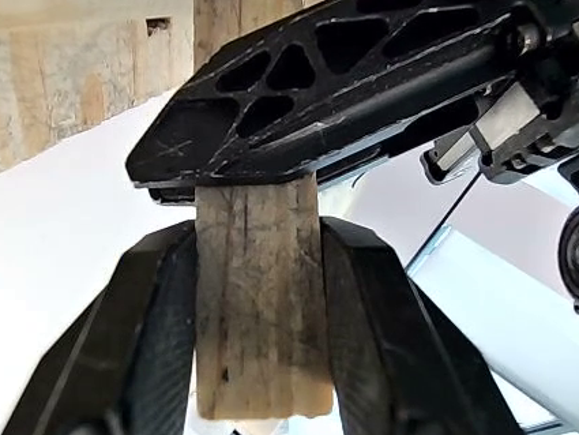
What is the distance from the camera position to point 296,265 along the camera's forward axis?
0.296ft

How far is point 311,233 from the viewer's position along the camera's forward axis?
3.57 inches

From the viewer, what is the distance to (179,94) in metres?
0.090

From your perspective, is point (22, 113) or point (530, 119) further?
point (22, 113)

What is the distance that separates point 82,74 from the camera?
0.523 feet

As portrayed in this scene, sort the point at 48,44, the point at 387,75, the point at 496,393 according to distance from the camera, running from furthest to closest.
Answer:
the point at 48,44 > the point at 387,75 > the point at 496,393

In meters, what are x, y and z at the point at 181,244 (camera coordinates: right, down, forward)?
(-0.022, 0.005, 0.081)

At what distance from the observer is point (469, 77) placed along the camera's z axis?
8.4 cm

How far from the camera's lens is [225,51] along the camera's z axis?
9.1 cm

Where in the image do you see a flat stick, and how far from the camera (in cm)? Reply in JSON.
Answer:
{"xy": [256, 270], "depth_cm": 8.9}

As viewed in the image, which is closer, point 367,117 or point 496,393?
point 496,393

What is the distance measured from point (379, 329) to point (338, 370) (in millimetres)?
29

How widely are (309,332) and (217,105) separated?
0.175 ft

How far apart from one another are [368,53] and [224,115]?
31 millimetres

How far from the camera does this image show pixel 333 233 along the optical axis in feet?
0.284

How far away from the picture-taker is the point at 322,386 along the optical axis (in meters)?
0.092

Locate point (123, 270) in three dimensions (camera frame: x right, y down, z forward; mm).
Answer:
(-30, 9, 71)

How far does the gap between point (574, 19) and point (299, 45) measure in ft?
0.170
